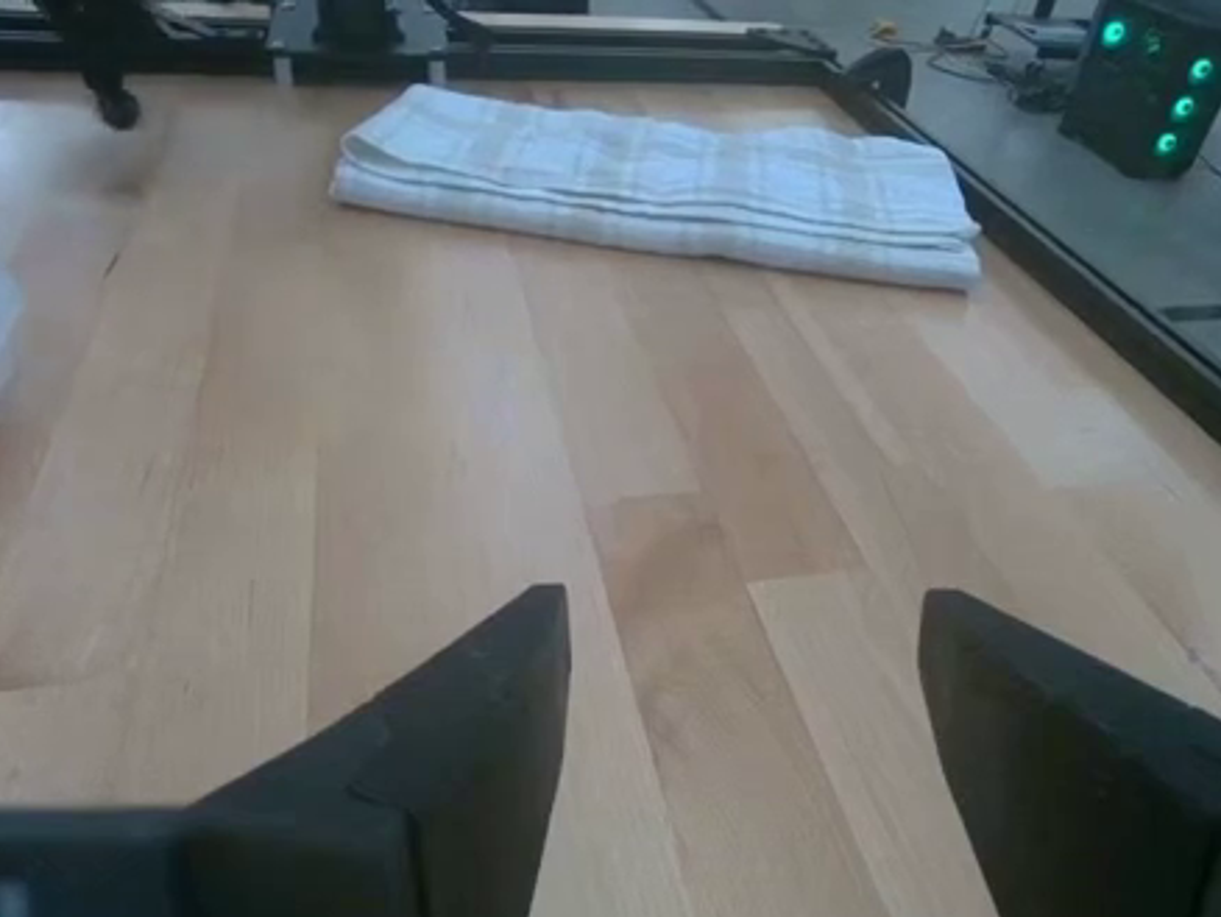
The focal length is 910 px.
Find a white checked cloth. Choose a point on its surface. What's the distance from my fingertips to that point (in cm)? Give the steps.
Where the fingertips would meet: pixel (734, 649), depth ≈ 10.9 cm
White checked cloth: pixel (804, 199), depth ≈ 50.7 cm
Forward = object depth − fingertip depth = 50.7 − 10.9 = 39.8 cm
Right of the fingertips ≈ 7.8 cm
Down from the fingertips ≈ -18.5 cm
Straight-line distance = √(forward² + right² + down²) = √(39.8² + 7.8² + (-18.5)²) = 44.6 cm
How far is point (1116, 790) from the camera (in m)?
0.067
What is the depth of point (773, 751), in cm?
25.6
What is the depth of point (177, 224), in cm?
46.1
